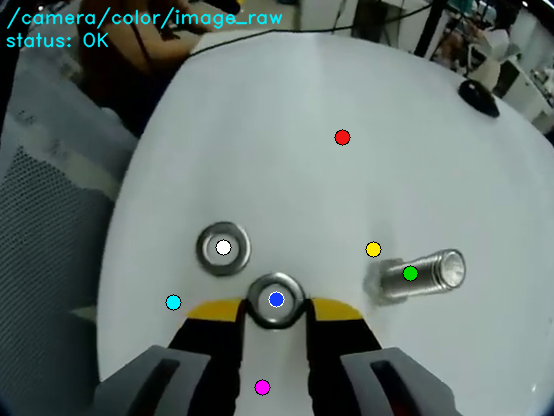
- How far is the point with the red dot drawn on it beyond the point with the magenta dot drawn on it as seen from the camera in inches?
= 2.8
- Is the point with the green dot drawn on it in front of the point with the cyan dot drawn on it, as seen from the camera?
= yes
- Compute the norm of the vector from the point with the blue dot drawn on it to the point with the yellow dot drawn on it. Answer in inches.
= 2.8
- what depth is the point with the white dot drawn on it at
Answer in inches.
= 5.4
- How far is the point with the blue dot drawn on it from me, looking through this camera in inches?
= 4.9
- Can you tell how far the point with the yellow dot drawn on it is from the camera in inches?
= 5.4
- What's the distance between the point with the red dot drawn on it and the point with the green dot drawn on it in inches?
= 4.9
